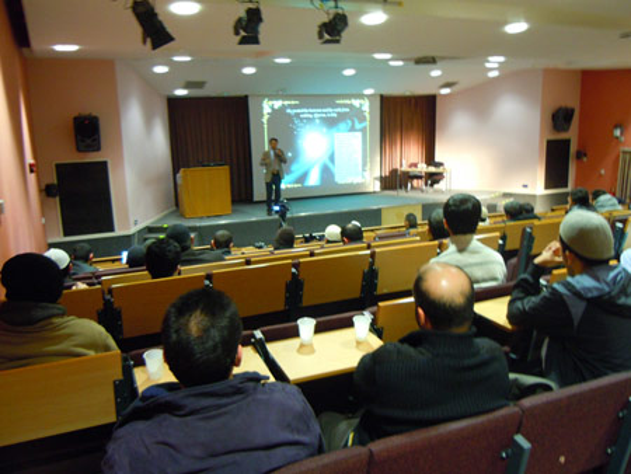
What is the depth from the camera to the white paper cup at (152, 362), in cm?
199.0
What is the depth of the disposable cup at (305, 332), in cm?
224.4
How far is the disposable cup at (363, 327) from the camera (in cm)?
227.3
